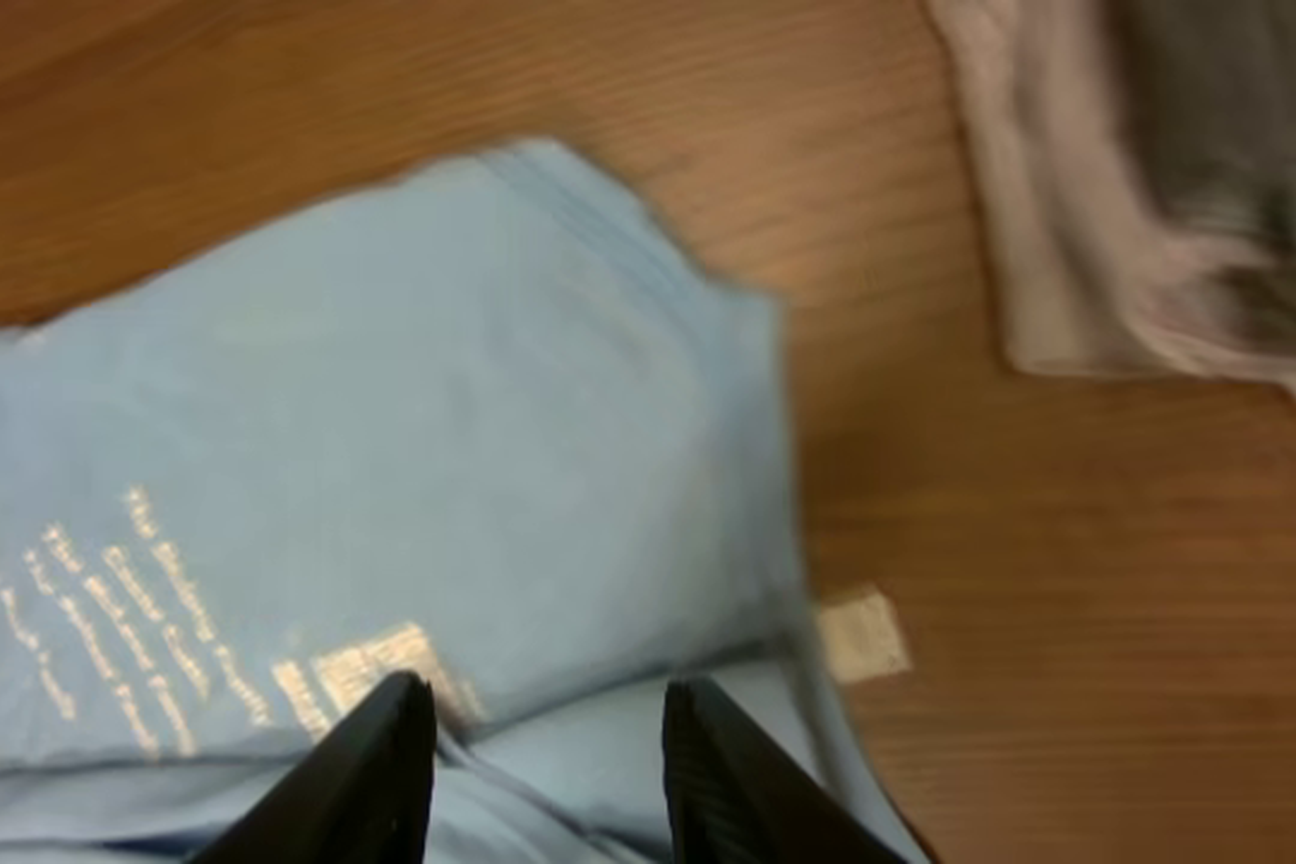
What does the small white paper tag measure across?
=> Roughly 2.4 centimetres.
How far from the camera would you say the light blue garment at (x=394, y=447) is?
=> Estimated at 28.9 centimetres.
